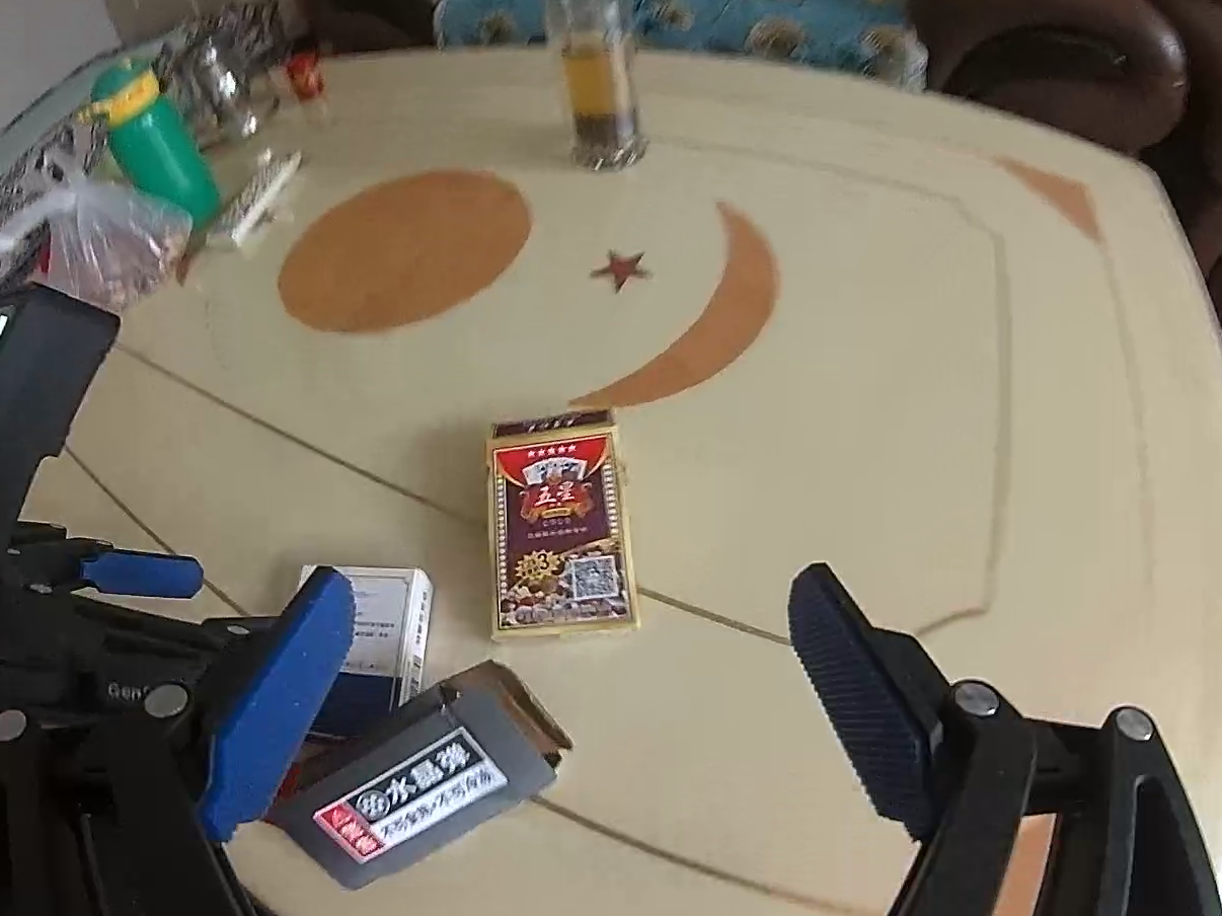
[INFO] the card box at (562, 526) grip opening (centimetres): 6
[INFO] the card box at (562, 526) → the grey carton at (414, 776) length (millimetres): 118
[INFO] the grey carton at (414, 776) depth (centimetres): 19
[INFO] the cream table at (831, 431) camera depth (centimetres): 29
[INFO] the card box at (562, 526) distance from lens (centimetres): 26
